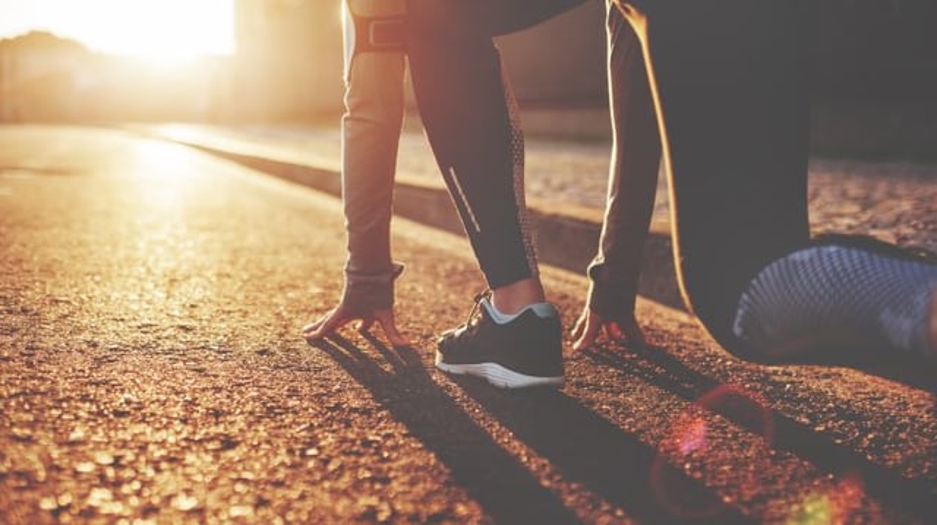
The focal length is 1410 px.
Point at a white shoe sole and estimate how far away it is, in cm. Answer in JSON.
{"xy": [498, 375], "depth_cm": 181.1}
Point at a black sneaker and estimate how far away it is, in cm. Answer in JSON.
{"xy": [505, 348], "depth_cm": 180.0}
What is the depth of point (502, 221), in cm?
175.1
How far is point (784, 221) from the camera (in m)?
1.441
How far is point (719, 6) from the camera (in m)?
1.429
